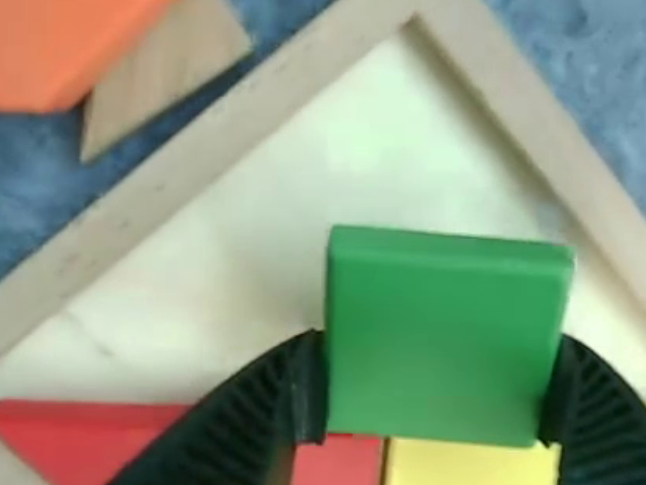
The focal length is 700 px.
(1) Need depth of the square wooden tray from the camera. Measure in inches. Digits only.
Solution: 4.7
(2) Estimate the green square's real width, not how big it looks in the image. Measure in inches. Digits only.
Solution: 1.4
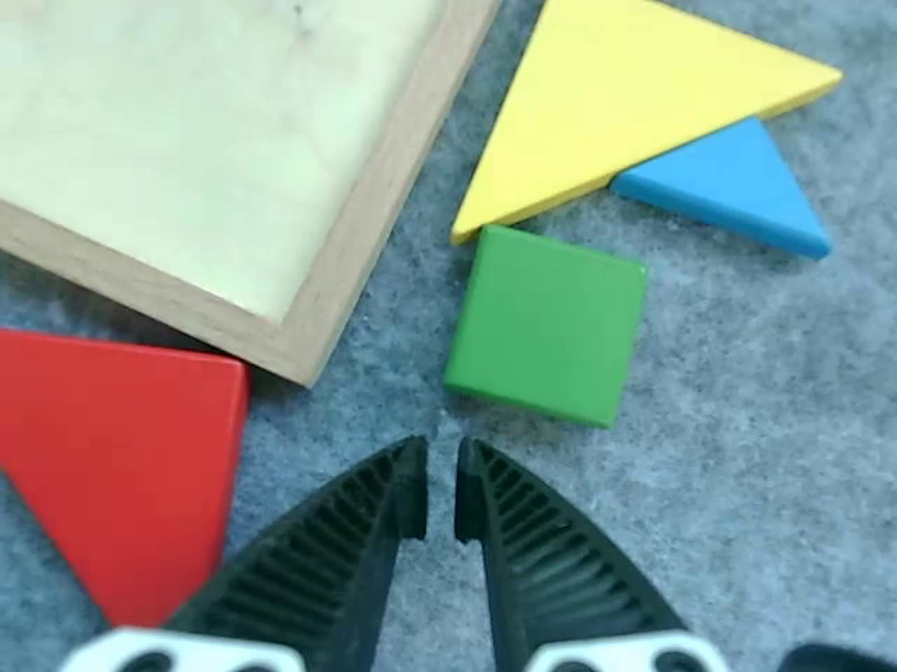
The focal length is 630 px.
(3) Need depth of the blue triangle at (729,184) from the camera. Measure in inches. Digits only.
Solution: 5.2
